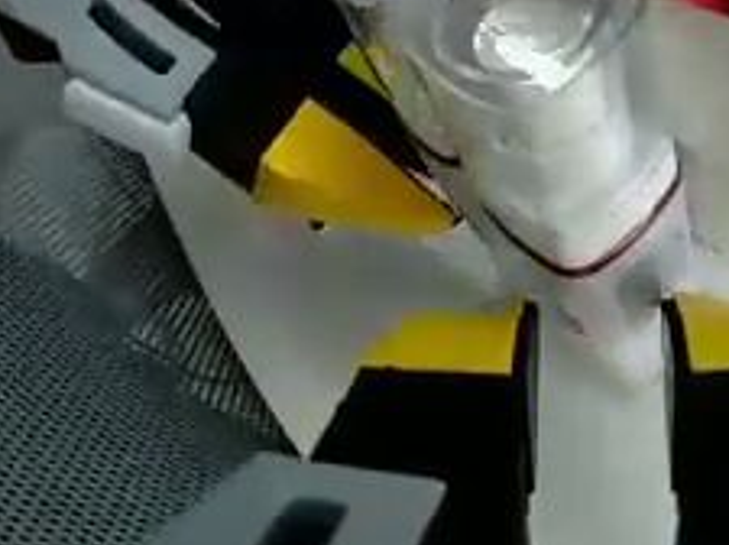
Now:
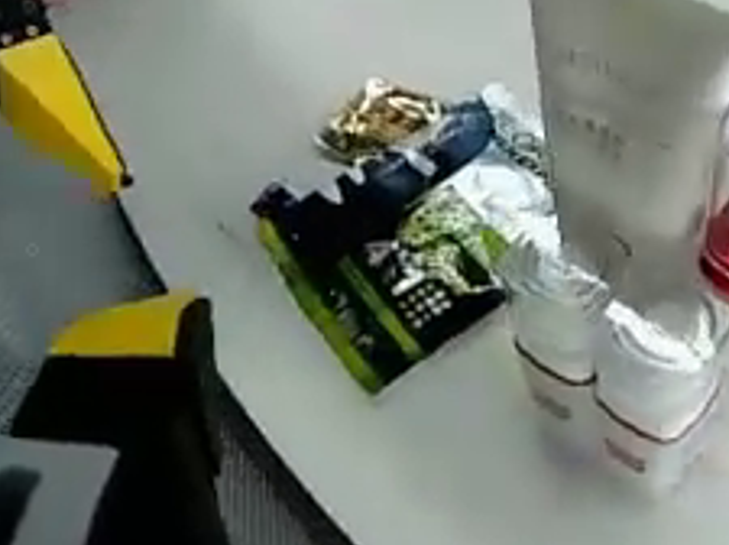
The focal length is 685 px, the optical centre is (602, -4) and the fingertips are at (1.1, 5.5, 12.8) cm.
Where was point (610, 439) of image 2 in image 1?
[530, 274]
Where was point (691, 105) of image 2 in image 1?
out of view
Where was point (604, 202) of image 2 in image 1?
out of view
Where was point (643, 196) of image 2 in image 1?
out of view
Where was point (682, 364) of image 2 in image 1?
[538, 81]
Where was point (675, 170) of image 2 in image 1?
out of view
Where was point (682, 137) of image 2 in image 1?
out of view
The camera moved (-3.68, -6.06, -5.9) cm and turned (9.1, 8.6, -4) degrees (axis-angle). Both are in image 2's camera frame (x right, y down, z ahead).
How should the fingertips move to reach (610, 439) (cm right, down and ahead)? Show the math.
In image 1: (530, 274)
Lens distortion: large, but it has little effect on this depth
With the camera's turn undone = (530, 274) rotated by (-9.1, -8.6, 4) degrees = (387, 412)
Disparity in x = 387 - 610 = -223 px
Pixels from centre = 387 - 602 = -215 px
Depth = (focal length × move right - pixels from centre × move ahead) / disparity = (685 × (-3.68) - (-215) × (-5.9)) / (-223) = (-2520.8 - 1268.5) / (-223) = -3789.3 / (-223) = 17.0 cm
Right of the camera ≈ 0.3 cm
Down from the camera ≈ 13.0 cm
Offset = (right, down, depth) - fingertips = (0.3, 13.0, 17.0) - (1.1, 5.5, 12.8) = (-0.8, 7.5, 4.2) cm
Between the fingers? no
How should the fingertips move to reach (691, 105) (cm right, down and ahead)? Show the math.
In image 1: out of view, so can't triangulate
Depth ≈ 14.4 cm
Right of the camera = (x - centre x) × depth / focal length = (691 - 602) × 14.4 / 685 = 1.9 cm
Down from the camera = (y - centre y) × depth / focal length = (105 - (-4)) × 14.4 / 685 = 2.3 cm
Offset = (right, down, depth) - fingertips = (1.9, 2.3, 14.4) - (1.1, 5.5, 12.8) = (0.8, -3.2, 1.6) cm
Between the fingers? no
